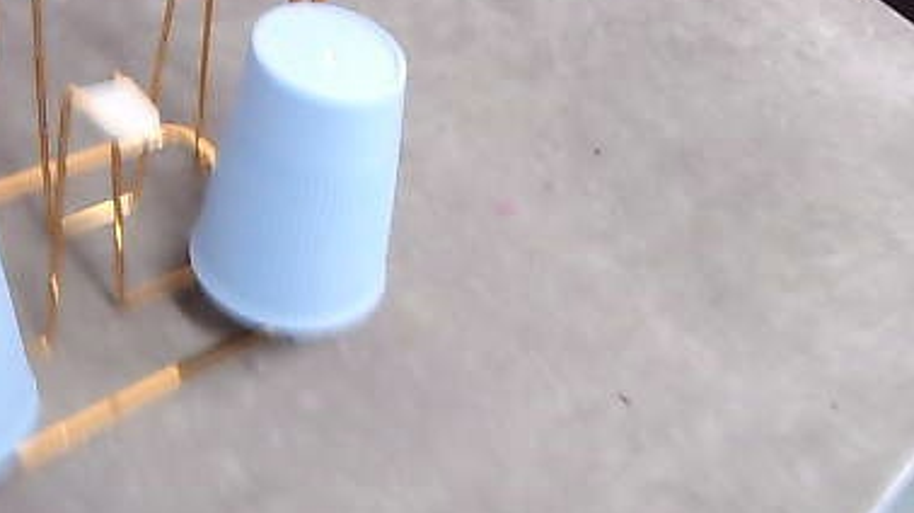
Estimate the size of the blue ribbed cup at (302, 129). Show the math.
Real span ≈ 13.1 cm
Endpoints: (281, 332), (316, 2)
Apparent span = √((316 − 281)² + (332 − 2)²) = 332 px
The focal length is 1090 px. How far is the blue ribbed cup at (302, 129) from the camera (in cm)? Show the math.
Depth = focal length × real span / apparent span = 1090 × 13.1 / 332 = 43.0 cm
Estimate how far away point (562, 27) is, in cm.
69.1
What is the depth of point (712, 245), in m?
0.61
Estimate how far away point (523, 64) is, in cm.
66.0
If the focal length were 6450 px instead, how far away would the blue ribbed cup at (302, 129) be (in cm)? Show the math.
Depth = focal length × real span / apparent span = 6450 × 13.1 / 332 = 254.5 cm
